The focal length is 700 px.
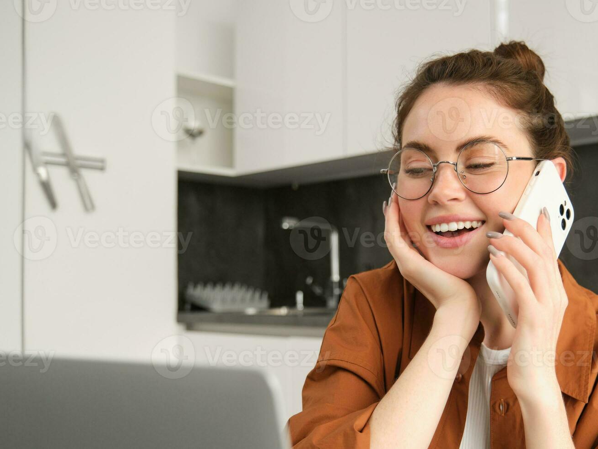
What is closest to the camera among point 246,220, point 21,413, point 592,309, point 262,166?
point 21,413

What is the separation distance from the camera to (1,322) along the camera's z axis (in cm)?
229

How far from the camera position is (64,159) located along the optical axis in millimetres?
2398

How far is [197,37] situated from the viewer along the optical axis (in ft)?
10.2

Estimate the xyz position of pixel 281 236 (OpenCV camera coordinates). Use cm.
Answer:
(-7, 5, 323)

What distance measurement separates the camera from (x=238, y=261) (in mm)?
3240

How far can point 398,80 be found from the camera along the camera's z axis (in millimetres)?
2309

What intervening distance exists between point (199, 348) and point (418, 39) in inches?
52.1

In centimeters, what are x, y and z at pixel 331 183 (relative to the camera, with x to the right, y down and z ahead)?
(14, -17, 303)

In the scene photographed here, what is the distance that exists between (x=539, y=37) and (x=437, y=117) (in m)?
1.06

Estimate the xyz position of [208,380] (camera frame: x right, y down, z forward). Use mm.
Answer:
(-46, 82, 380)

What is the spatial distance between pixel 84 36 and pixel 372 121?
3.26 feet

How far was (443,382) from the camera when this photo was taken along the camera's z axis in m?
0.88

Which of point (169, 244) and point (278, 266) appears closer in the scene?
point (169, 244)

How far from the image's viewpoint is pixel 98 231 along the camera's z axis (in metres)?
2.46

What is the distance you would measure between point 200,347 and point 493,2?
1542 mm

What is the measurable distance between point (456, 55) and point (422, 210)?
0.89ft

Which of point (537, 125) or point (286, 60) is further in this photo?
point (286, 60)

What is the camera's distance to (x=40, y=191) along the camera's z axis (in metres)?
2.36

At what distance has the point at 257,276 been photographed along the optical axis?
130 inches

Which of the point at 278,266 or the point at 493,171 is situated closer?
the point at 493,171

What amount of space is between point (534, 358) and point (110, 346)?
188cm

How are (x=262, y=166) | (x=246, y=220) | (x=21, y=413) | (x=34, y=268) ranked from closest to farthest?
1. (x=21, y=413)
2. (x=34, y=268)
3. (x=262, y=166)
4. (x=246, y=220)
